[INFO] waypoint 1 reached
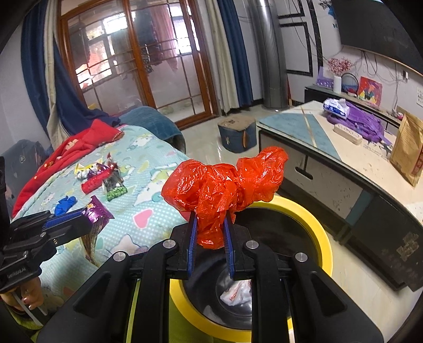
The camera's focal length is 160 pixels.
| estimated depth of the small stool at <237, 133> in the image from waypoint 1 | 49.4 inches. |
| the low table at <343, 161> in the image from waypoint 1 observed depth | 17.5 inches. |
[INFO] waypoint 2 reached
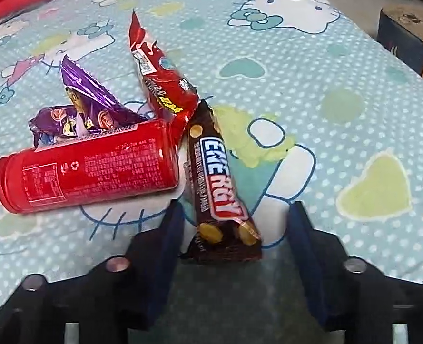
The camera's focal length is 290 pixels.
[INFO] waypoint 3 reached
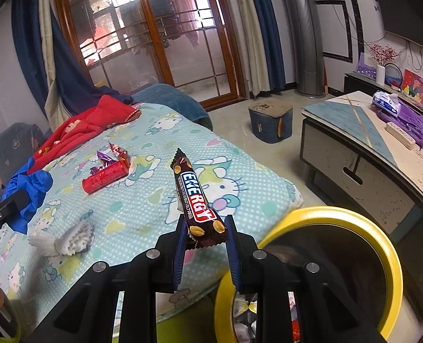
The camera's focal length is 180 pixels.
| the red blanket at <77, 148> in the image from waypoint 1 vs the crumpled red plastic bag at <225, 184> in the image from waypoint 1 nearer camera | The crumpled red plastic bag. |
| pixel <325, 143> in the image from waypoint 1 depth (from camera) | 21.6 inches. |
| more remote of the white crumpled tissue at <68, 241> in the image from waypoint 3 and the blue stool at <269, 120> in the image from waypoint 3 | The blue stool. |
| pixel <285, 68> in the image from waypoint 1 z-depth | 67.2 inches. |
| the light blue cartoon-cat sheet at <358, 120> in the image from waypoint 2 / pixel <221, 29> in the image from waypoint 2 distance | 5.3 inches. |
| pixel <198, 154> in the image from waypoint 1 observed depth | 58.5 inches. |
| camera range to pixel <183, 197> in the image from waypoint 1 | 4.3 inches. |
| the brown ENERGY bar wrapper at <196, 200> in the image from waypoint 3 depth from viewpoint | 4.5 inches. |
